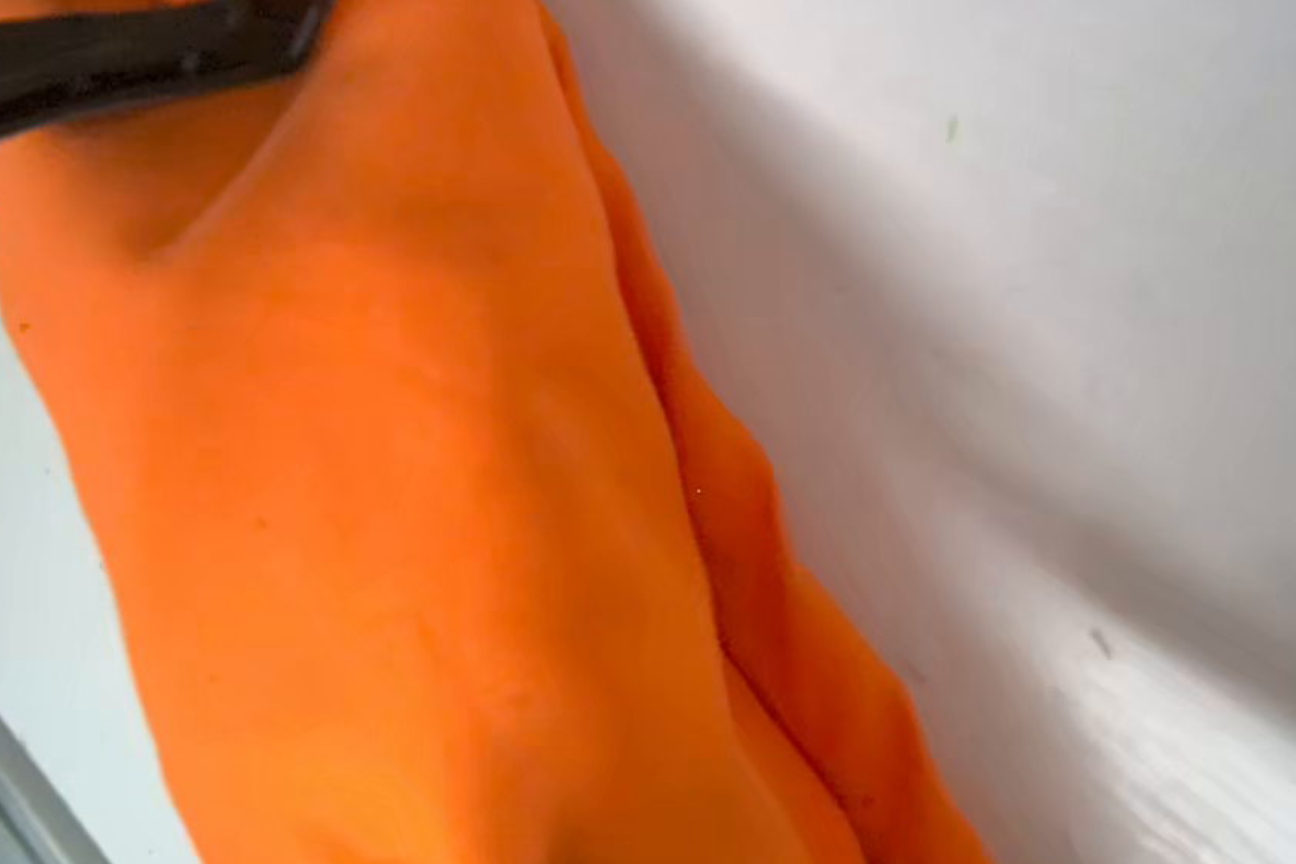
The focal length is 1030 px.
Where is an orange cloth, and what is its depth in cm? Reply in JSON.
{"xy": [521, 713], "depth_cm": 11.4}
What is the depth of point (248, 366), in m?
0.13
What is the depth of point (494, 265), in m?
0.13
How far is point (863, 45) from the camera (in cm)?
12.9
